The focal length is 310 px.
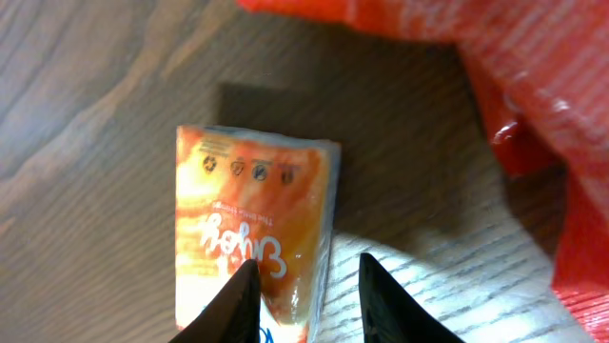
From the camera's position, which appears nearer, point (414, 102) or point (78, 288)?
point (414, 102)

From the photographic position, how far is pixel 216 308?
0.214ft

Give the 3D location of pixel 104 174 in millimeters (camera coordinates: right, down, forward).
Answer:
(-97, 2, 150)

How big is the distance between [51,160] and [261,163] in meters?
0.14

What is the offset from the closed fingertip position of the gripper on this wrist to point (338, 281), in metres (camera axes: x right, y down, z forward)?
(0.014, 0.008, 0.023)

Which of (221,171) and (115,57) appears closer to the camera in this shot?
(221,171)

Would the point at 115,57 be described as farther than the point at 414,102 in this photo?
Yes

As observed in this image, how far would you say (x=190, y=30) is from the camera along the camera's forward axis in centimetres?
12.2

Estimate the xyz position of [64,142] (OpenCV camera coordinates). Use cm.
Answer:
(-12.1, -1.4, 15.6)

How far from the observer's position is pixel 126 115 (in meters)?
0.14

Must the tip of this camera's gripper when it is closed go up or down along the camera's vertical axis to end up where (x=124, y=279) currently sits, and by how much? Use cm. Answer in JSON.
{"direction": "down", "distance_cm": 2.1}

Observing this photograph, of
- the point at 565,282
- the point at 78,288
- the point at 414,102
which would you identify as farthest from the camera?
the point at 78,288

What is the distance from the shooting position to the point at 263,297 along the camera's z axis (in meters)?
0.09

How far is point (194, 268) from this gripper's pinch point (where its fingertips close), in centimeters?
3.6

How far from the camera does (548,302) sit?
0.10m

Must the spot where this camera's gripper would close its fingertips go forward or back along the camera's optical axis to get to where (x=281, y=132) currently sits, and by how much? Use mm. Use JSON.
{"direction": "forward", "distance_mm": 21}

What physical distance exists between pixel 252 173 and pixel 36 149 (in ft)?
0.48

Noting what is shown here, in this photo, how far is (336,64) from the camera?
0.10 meters

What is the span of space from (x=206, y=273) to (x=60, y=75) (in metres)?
0.13

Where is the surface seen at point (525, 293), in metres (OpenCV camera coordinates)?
(0.071, 0.039, 0.097)

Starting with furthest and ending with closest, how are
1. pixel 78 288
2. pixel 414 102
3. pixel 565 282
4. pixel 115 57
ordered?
pixel 78 288 > pixel 115 57 > pixel 414 102 > pixel 565 282

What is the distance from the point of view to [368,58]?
10.2cm

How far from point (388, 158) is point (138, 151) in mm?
110

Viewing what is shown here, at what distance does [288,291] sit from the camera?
91mm

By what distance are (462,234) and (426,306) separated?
0.03m

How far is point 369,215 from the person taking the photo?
110 millimetres

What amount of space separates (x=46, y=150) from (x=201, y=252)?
4.91 inches
